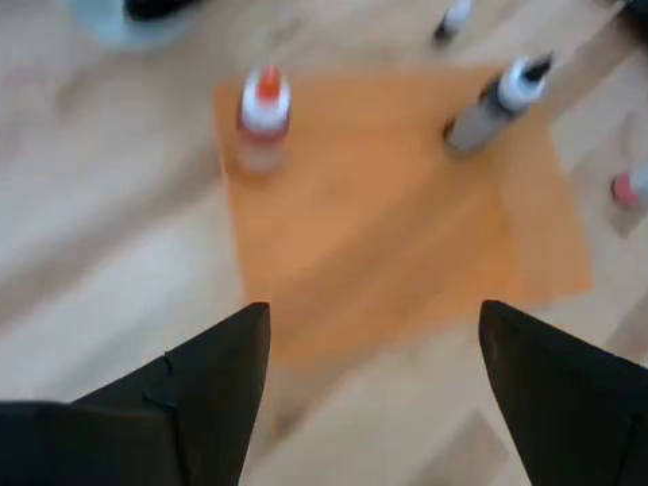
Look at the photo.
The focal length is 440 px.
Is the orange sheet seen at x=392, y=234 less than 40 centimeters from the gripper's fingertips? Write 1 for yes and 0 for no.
1
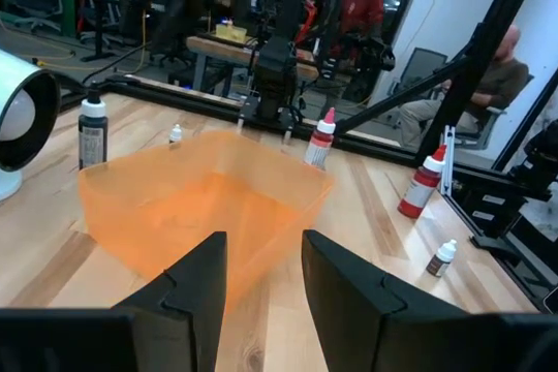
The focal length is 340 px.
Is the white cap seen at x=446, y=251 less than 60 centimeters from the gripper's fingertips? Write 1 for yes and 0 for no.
1
